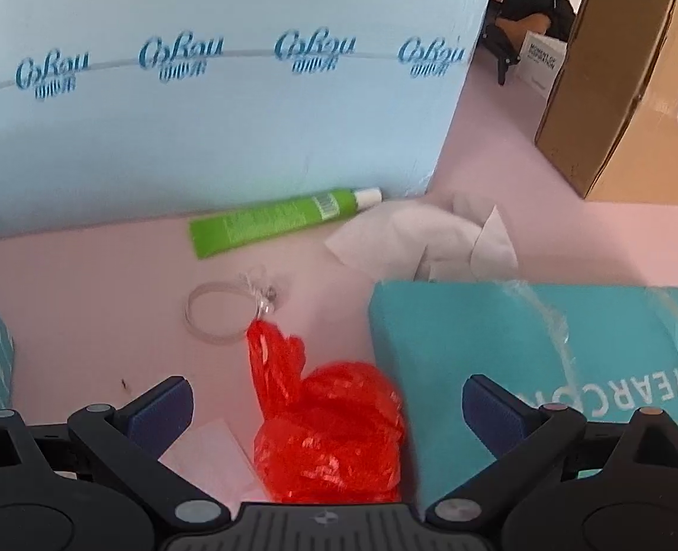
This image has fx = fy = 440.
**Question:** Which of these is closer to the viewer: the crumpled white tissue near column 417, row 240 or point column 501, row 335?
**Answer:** Point column 501, row 335

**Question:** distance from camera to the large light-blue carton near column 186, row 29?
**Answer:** 22.6 centimetres

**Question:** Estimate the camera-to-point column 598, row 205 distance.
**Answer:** 45.5 centimetres

